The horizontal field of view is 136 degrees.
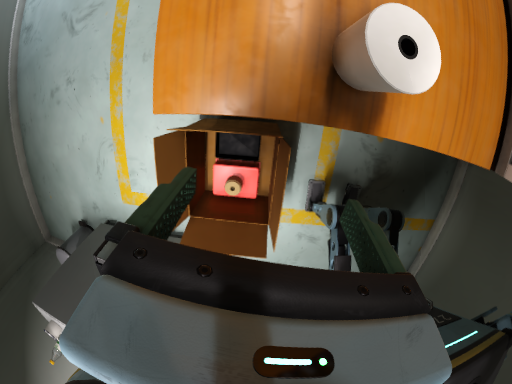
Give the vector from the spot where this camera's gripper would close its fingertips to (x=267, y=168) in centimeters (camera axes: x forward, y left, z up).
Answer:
(97.9, -4.9, 12.7)

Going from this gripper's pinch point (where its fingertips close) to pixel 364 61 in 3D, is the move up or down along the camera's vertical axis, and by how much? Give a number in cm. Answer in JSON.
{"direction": "up", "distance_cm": 9.1}

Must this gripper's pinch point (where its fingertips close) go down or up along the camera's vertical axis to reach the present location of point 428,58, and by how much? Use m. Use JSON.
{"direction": "up", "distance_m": 0.097}

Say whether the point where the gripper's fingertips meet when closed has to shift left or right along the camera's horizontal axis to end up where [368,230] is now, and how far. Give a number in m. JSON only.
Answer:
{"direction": "right", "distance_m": 0.055}

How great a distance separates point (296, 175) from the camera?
1.14 m

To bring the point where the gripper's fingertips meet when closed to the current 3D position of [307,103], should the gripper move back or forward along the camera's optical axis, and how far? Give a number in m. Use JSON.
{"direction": "forward", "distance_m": 0.041}

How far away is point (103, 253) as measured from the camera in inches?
2.48

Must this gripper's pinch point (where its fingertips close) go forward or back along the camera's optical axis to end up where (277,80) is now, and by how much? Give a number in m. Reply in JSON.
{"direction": "forward", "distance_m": 0.033}

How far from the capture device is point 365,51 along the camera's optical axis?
0.345 ft

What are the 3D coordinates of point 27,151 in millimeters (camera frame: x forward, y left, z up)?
(1139, 2092, 371)

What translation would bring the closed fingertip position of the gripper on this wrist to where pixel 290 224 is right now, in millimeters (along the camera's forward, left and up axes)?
(1132, -197, -195)

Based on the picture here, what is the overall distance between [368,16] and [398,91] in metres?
0.06

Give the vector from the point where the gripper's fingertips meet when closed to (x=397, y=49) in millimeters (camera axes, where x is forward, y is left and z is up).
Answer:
(-55, -81, 96)

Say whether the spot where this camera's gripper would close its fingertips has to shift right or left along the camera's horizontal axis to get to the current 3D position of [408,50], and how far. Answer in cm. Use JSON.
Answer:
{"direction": "right", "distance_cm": 9.7}

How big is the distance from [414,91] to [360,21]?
0.06 m

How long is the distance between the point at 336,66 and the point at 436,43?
97 millimetres

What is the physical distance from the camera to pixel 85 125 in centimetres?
105.1

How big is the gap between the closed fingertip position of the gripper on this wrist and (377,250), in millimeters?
80

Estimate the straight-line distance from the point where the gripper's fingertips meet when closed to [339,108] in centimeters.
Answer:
11.9

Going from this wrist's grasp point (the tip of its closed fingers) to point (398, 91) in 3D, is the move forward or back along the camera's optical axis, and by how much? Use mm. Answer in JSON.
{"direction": "back", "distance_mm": 38}
